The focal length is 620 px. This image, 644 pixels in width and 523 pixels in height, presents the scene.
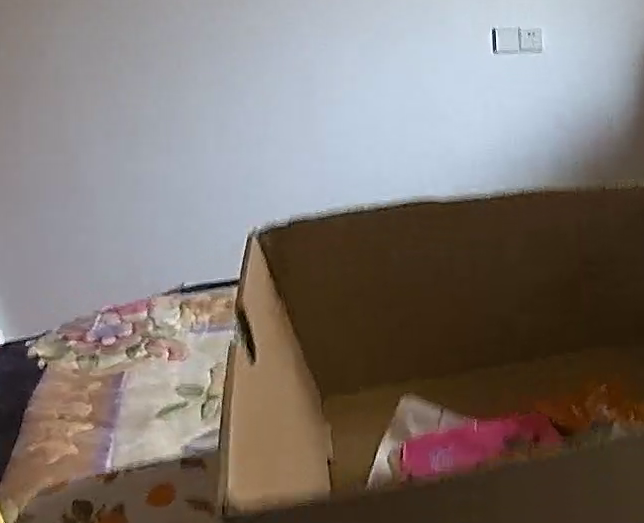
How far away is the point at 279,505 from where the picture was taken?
0.155m

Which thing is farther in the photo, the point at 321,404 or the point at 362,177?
the point at 362,177

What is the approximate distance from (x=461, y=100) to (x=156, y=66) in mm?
975

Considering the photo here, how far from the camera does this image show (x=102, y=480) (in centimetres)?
37.0

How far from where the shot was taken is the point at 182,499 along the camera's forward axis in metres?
0.342

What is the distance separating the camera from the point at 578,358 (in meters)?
0.402

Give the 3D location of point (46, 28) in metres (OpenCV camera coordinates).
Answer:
(-0.900, -0.755, 1.714)

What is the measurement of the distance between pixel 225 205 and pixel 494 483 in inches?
74.32

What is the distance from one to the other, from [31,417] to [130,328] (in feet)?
1.054

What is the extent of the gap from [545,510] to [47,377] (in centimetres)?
97.0

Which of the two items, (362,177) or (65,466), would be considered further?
(362,177)

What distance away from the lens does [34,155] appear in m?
1.851

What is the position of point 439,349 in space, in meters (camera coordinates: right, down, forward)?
(0.078, 0.059, 0.403)

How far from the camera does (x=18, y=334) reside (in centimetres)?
205.0

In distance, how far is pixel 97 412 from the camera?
0.875 m

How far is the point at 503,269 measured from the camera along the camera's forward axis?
386mm

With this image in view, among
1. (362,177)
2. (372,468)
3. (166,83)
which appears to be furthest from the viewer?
(362,177)

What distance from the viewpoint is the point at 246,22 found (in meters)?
1.795

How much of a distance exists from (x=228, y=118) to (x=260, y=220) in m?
0.353

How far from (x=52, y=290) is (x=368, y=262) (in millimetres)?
1905

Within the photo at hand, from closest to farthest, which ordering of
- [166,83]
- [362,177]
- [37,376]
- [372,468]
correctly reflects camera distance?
1. [372,468]
2. [37,376]
3. [166,83]
4. [362,177]

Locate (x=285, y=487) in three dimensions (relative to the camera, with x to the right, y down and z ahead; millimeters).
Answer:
(-17, 86, 229)
